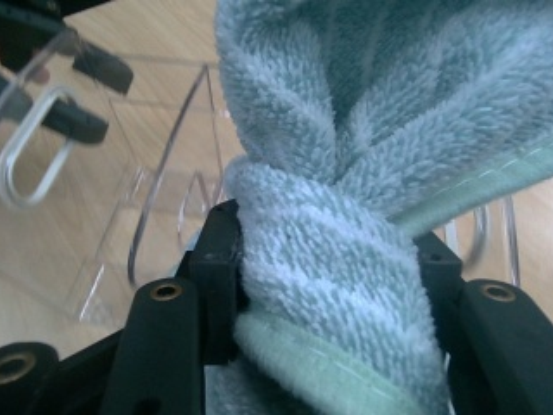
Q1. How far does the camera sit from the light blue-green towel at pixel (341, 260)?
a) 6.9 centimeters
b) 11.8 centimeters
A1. a

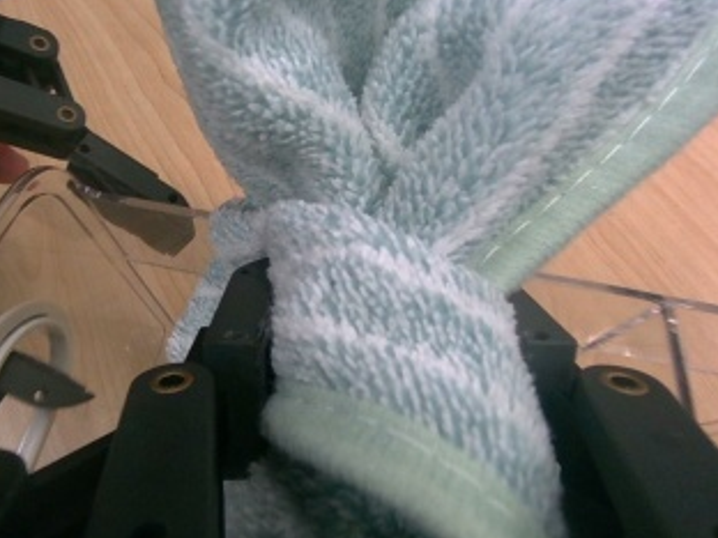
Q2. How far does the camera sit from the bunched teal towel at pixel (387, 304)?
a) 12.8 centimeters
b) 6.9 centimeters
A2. b

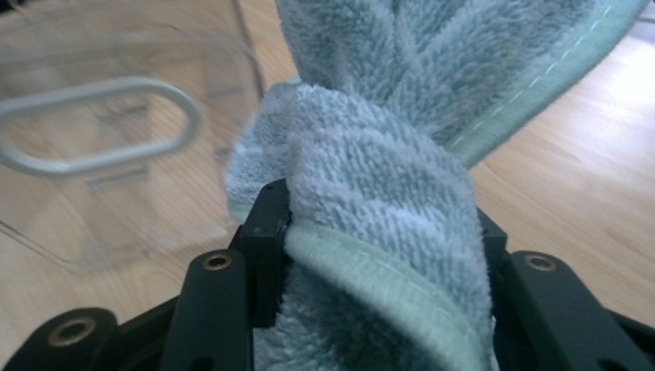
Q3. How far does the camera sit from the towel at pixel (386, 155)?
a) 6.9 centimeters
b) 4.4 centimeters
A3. a

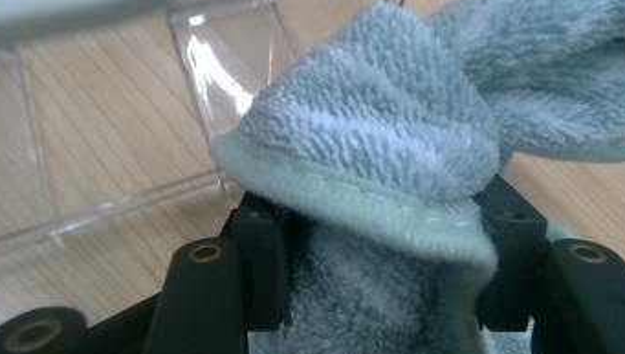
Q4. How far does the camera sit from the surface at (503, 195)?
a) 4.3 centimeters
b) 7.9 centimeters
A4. b

